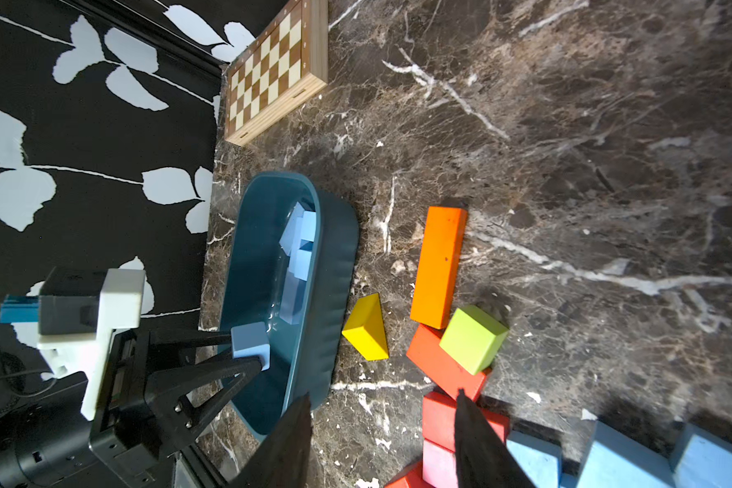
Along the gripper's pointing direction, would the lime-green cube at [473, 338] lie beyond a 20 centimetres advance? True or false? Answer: False
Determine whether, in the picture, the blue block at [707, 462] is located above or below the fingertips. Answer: The blue block at [707, 462] appears below the fingertips in the picture.
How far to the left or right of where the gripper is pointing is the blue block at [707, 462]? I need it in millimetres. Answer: Looks like 150 millimetres to the right.
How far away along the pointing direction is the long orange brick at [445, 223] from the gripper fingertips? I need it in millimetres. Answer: The long orange brick at [445, 223] is 142 millimetres ahead.
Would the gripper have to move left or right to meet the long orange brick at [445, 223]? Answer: Pretty sure it's right.
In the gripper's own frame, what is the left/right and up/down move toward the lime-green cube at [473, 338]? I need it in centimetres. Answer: Aligning the claw with the lime-green cube at [473, 338] in the gripper frame takes 6.0 centimetres to the right and 4.5 centimetres down.
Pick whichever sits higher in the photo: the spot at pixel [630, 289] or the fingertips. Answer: The spot at pixel [630, 289] is higher in the photo.
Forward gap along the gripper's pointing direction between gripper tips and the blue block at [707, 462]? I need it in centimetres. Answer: Roughly 1.1 centimetres ahead of the tips.
